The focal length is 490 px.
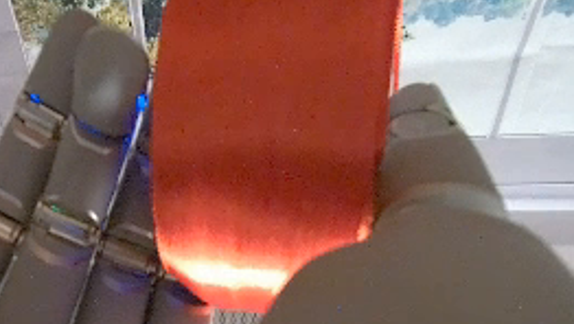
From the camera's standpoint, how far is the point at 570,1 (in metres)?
0.50

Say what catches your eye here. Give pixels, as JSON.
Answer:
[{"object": "roll", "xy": [274, 90]}]

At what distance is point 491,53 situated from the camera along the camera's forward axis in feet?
1.68

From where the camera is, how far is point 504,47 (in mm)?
512

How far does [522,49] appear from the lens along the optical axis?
20.26 inches

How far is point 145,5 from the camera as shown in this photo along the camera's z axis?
0.45 meters
